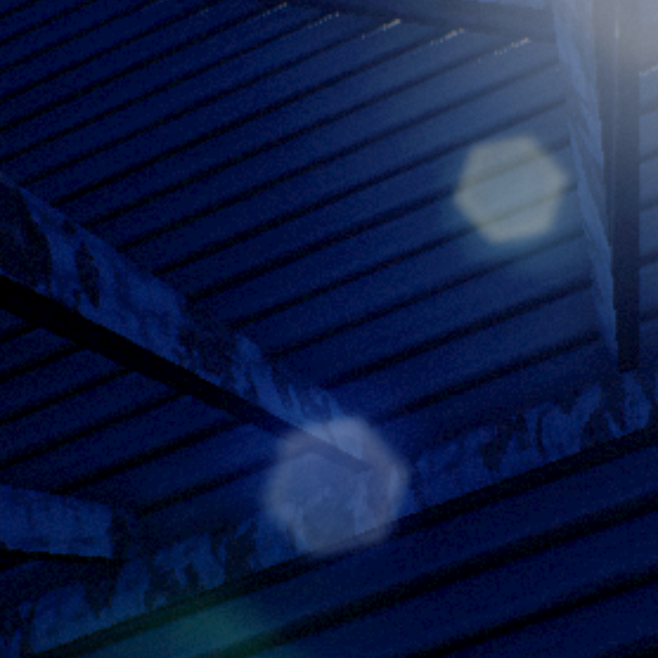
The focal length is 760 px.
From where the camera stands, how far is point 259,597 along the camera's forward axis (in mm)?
2267

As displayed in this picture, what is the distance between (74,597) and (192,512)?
42 cm

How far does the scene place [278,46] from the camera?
2.97 meters

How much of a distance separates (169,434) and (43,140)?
4.72ft

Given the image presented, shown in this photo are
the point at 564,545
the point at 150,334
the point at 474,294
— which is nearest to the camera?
the point at 150,334

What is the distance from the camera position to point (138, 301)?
1.26 meters

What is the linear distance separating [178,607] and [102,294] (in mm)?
1480

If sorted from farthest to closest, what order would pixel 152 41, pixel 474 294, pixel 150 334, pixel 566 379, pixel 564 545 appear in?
pixel 152 41
pixel 474 294
pixel 566 379
pixel 564 545
pixel 150 334

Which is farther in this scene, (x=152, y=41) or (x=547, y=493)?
(x=152, y=41)

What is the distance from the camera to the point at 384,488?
2.17m

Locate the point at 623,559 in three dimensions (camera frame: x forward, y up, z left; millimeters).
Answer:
(1919, -609, -783)

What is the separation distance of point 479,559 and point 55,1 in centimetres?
301

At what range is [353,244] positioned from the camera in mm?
2544

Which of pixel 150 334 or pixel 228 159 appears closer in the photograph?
pixel 150 334

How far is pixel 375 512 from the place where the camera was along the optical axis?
216cm

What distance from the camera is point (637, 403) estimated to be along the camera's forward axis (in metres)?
1.98

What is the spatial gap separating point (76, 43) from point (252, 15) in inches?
32.0

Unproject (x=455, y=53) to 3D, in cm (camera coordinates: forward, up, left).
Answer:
(265, 99, -46)

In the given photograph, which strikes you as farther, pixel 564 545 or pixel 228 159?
pixel 228 159

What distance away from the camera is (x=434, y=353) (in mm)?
2310

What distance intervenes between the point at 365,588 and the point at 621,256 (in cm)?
126

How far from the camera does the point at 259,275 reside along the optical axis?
2.64 meters

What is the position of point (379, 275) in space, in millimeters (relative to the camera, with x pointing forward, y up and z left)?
(2470, 176, -178)
